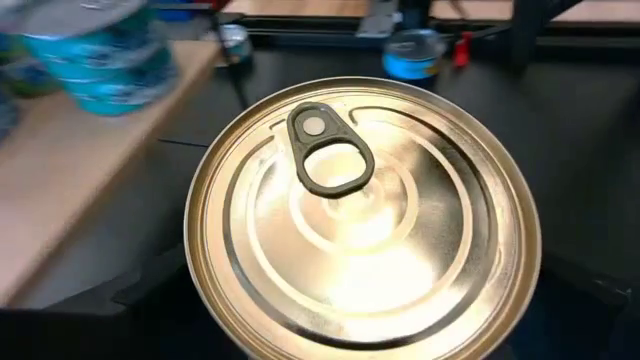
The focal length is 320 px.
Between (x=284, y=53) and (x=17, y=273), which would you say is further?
(x=284, y=53)

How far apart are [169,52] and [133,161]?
9.0 centimetres

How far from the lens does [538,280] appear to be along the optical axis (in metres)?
0.076

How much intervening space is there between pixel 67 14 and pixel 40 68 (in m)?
0.075

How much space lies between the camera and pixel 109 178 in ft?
0.674

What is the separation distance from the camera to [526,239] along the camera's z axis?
2.84 inches

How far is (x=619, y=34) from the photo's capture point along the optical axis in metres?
0.455

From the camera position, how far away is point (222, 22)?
23.53 inches

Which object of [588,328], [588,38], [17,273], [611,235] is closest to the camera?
[588,328]

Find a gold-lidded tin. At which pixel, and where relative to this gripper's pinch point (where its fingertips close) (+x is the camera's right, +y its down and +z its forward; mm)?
[362,216], offset (-1, -11, -31)

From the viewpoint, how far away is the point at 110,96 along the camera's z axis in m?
0.230

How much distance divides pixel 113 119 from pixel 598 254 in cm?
41.6

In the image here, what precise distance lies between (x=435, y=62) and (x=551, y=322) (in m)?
0.437

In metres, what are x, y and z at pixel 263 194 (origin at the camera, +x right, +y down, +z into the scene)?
(-0.015, 0.003, 0.084)

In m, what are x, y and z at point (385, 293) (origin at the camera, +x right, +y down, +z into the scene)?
(0.013, 0.023, 0.068)

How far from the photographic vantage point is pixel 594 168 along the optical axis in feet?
1.104

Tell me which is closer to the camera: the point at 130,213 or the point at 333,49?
the point at 130,213

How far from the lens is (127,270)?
327mm
